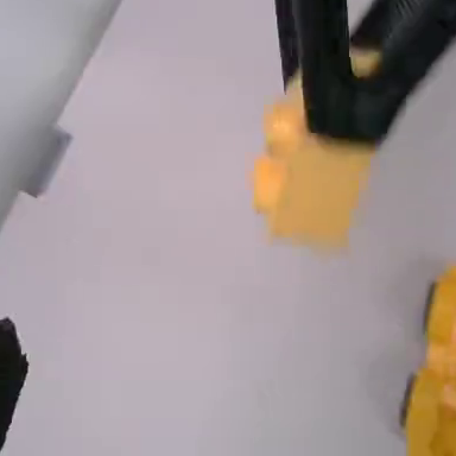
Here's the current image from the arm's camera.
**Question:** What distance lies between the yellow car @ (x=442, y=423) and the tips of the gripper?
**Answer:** I estimate 6.4 inches.

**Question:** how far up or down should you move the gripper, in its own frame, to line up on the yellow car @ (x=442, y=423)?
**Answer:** Move 4.7 inches down.

